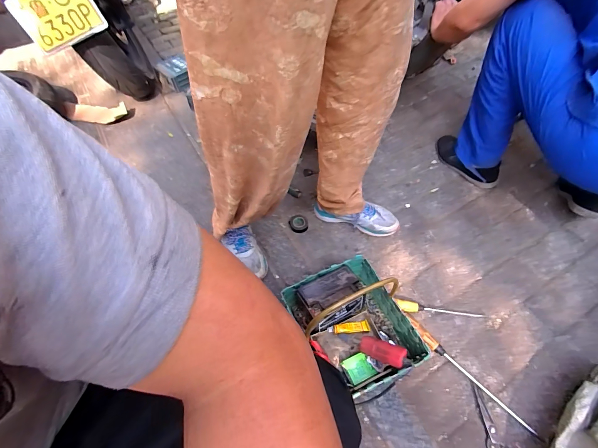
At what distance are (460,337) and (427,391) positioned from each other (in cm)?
16.2

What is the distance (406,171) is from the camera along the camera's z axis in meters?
1.085

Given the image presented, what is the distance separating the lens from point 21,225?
0.383ft

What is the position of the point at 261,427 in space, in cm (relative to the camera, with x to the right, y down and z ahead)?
(-1.9, 10.6, 15.3)

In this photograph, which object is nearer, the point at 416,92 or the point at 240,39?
the point at 240,39

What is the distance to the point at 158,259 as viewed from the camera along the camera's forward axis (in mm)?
149

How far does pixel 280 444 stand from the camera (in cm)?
15.2

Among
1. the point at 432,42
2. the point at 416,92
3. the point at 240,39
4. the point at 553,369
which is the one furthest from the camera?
the point at 416,92

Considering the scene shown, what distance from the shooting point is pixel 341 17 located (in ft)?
1.583

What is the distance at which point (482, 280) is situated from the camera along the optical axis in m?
0.827

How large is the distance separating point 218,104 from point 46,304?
1.300 feet

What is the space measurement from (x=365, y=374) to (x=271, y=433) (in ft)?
1.848

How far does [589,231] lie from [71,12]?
5.806 feet

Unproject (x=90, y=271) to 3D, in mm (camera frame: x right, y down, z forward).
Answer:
(-93, 21, 132)

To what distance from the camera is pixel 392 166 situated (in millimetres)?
1103

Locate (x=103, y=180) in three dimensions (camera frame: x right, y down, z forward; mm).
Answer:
(-95, -21, 144)

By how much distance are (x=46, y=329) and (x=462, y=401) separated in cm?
80.0

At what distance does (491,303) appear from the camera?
2.586 ft

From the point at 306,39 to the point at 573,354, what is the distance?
3.002ft

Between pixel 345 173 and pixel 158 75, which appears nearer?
pixel 345 173

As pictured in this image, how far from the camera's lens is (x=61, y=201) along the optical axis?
0.126 m

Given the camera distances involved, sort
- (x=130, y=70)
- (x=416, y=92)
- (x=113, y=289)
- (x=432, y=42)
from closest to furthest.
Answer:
(x=113, y=289)
(x=432, y=42)
(x=130, y=70)
(x=416, y=92)

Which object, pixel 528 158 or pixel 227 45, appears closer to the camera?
pixel 227 45
